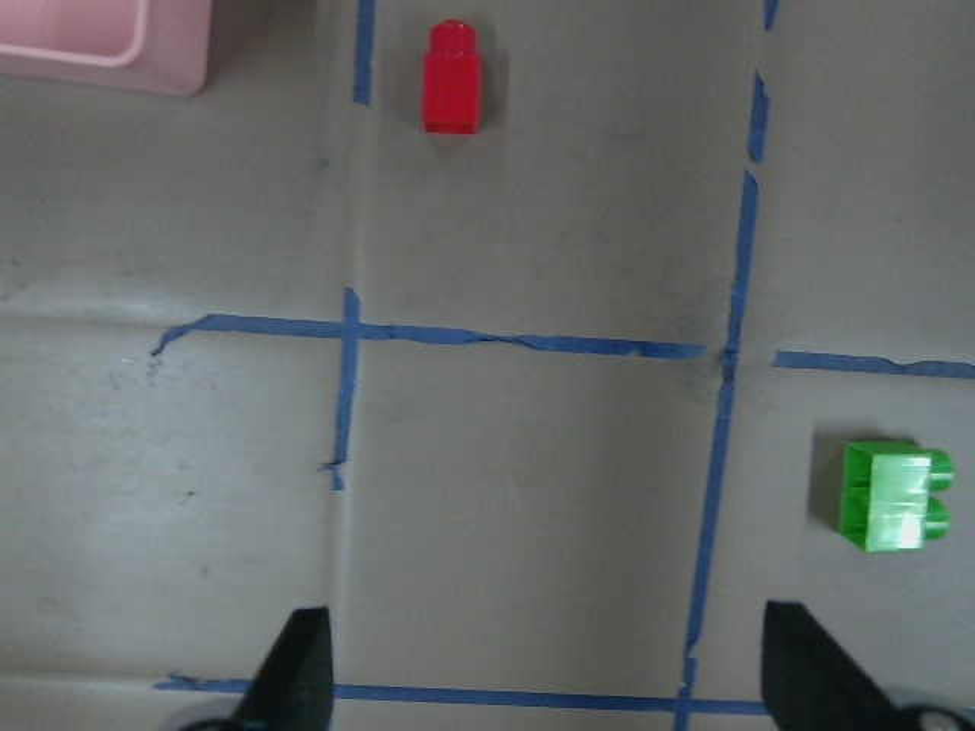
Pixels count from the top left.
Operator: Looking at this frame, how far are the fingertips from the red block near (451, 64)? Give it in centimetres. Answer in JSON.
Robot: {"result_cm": 32.2}
